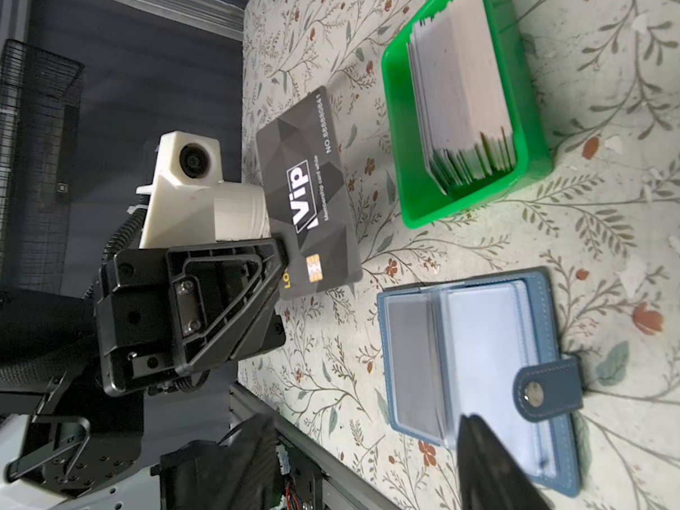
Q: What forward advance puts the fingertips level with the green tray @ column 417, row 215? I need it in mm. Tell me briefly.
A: That'd be 163 millimeters.
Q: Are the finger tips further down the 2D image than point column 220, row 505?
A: No.
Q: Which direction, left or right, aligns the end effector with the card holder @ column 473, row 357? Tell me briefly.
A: Pretty sure it's right.
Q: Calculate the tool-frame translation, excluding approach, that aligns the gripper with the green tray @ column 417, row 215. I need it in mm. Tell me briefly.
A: Move 36 millimeters right and 22 millimeters down.
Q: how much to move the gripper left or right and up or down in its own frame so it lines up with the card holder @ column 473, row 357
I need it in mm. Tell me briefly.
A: Move the gripper 68 millimeters right and 90 millimeters down.
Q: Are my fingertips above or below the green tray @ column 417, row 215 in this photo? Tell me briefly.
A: In the photo, the fingertips are below the green tray @ column 417, row 215.
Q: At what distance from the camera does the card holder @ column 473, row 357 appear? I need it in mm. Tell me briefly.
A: That's 235 millimeters.
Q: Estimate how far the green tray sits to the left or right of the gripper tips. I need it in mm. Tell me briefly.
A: Around 36 millimeters right.
